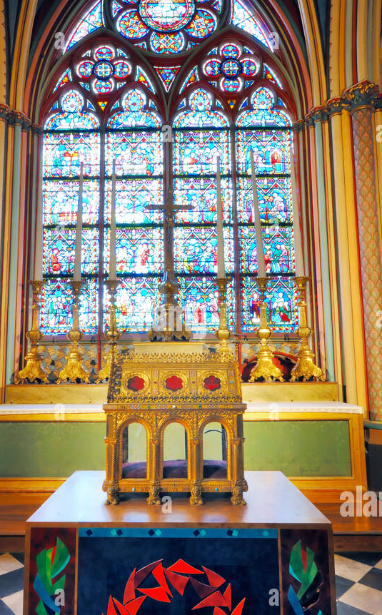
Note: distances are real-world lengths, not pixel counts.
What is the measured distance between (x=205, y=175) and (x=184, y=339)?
3.47 metres

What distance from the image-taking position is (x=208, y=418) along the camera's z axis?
181cm

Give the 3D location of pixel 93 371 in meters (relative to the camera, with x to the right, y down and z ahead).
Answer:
(-1.56, 1.04, 6.25)

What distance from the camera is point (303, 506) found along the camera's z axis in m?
1.60

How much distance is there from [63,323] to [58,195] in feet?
7.38

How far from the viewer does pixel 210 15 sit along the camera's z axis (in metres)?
8.02

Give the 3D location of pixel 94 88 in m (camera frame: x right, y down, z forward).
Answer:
(-1.76, -3.89, 7.69)

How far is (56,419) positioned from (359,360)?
3.85m

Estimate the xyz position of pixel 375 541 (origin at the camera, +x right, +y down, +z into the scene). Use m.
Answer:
(1.53, 1.95, 3.23)

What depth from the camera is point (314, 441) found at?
3.93m

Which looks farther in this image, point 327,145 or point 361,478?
point 327,145

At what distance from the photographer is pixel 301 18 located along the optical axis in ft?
22.6

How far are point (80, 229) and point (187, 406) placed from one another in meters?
2.68

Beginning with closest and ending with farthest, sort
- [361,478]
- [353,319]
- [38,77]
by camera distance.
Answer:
[361,478] < [353,319] < [38,77]

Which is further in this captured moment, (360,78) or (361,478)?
(360,78)

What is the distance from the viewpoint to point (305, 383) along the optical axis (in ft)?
15.0

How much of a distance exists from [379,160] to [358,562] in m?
5.09

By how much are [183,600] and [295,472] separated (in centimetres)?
276

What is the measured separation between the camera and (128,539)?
4.64 feet

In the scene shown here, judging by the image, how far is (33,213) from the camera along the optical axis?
6851mm

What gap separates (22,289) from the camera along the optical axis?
628 cm

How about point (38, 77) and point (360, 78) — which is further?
point (38, 77)

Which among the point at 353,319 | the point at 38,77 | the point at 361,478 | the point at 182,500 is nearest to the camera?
the point at 182,500
